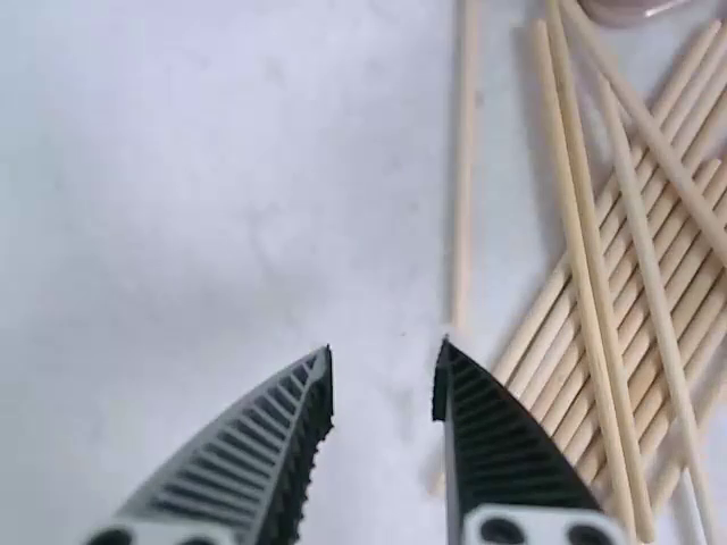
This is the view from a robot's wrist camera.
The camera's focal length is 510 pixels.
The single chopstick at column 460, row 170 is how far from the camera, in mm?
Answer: Approximately 198 millimetres.
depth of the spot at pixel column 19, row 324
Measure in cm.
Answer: Around 22.7 centimetres.
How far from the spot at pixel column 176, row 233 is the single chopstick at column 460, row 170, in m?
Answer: Roughly 0.120 metres.
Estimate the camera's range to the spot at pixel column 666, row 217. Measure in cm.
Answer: 18.9 centimetres.
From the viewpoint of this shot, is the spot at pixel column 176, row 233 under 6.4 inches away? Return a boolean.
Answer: false
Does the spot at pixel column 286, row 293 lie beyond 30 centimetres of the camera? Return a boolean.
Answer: false
